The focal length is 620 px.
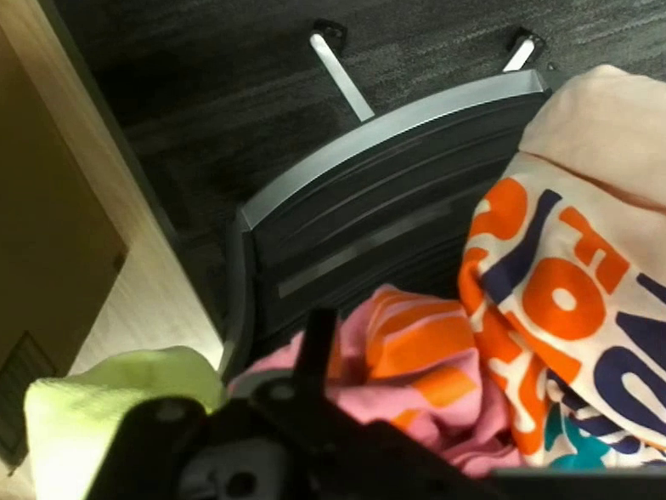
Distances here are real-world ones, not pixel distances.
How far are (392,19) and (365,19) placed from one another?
2.09 inches

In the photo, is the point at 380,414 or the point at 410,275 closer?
the point at 380,414

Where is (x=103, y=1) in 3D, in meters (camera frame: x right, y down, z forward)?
(-0.418, -0.457, 1.186)

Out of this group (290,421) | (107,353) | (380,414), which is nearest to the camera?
(290,421)

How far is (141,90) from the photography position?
1.265 meters

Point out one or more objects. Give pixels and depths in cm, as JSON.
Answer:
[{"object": "green towel", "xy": [87, 420], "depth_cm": 25.0}, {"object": "bunched pink shirt", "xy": [432, 377], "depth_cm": 21.2}]

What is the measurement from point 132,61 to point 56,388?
1.092 metres

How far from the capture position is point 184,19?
120.1 centimetres

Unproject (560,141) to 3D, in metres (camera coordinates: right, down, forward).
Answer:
(0.096, -0.046, 0.256)

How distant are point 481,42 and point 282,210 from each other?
2.181ft

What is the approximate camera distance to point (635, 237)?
216mm

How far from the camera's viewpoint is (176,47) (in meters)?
1.225

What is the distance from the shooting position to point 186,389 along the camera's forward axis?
267 mm

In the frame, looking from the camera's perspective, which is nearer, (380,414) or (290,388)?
(290,388)

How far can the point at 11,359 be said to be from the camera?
405 millimetres

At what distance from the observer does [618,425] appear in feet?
0.732

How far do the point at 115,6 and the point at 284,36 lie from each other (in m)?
0.308

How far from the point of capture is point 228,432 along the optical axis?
0.371 ft
